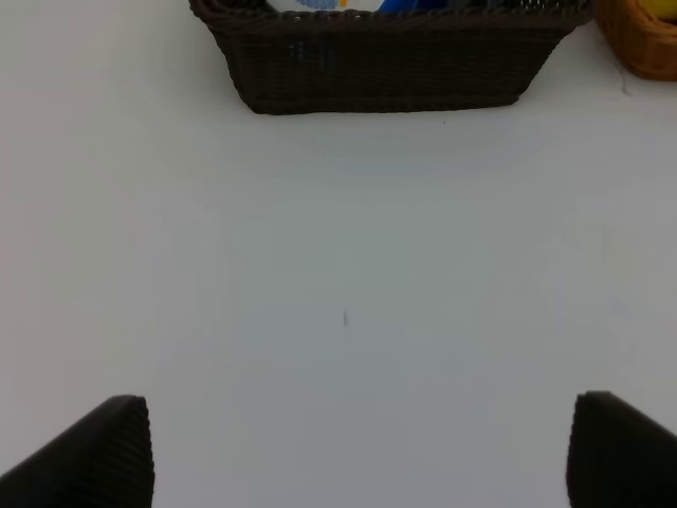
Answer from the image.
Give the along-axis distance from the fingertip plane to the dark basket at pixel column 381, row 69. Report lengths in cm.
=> 41.6cm.
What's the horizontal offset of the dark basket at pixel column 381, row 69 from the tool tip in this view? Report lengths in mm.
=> 28mm right.
